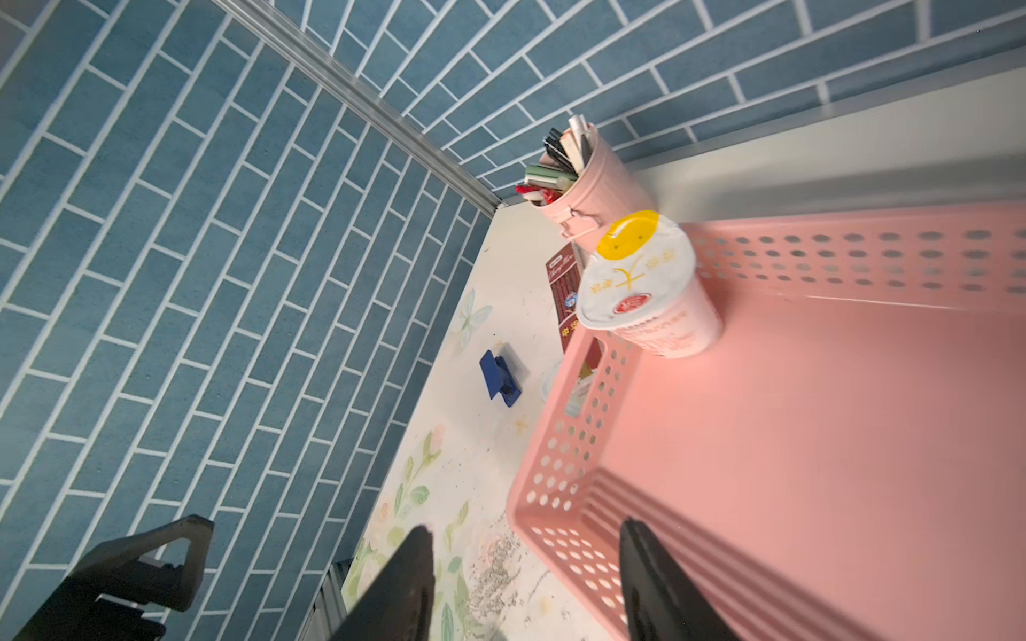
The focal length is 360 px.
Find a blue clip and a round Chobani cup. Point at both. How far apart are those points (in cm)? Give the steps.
Blue clip: at (500, 381), depth: about 46.3 cm
Round Chobani cup: at (643, 297), depth: about 25.7 cm
Gap across the image: about 13.9 cm
Depth gap = 46.3 - 25.7 = 20.6 cm
Straight-line distance = sqrt(gap across the image^2 + depth gap^2) = sqrt(13.9^2 + 20.6^2) = 24.9 cm
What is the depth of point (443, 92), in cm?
53.8
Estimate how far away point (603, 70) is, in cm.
40.6
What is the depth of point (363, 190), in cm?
64.3
